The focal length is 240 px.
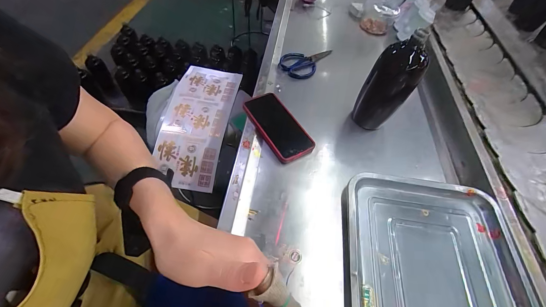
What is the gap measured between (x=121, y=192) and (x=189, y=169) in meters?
0.467

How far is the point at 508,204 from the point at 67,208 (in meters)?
0.629

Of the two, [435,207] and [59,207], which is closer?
[59,207]

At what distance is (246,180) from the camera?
0.429m

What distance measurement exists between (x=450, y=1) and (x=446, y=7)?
25 millimetres

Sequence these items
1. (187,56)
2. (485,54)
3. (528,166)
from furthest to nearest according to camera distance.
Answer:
(187,56)
(485,54)
(528,166)

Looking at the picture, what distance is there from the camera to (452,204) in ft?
1.424

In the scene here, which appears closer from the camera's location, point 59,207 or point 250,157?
point 59,207

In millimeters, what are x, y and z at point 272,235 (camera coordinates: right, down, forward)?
(-1, 128, 383)

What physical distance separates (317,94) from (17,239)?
53.01 inches

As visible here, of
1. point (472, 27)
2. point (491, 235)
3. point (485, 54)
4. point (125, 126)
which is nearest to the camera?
point (125, 126)

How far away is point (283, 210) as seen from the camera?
411 mm

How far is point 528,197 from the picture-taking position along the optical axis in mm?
459

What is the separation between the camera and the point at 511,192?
1.478 feet

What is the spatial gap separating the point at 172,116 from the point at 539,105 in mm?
1039

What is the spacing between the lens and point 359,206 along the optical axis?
16.65 inches

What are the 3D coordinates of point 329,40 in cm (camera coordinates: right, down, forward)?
(23.8, -47.1, 102.1)

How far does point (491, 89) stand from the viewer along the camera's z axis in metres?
0.639

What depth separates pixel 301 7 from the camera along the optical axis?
835 mm

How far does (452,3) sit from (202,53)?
3.703 feet

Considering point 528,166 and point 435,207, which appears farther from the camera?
point 528,166

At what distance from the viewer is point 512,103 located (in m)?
0.618

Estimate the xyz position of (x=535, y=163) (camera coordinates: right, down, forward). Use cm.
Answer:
(53.8, 2.0, 50.1)
